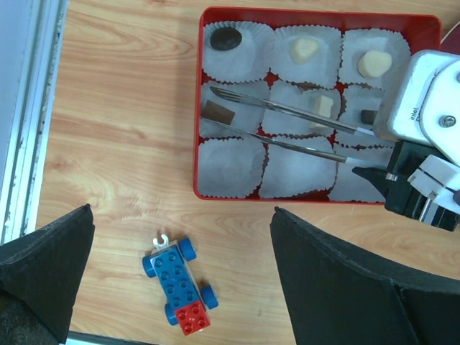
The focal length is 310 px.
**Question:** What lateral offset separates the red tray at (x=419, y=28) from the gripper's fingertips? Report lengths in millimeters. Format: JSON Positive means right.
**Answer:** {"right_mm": 257}

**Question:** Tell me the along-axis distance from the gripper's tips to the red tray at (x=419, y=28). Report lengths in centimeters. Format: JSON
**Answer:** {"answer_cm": 25.7}

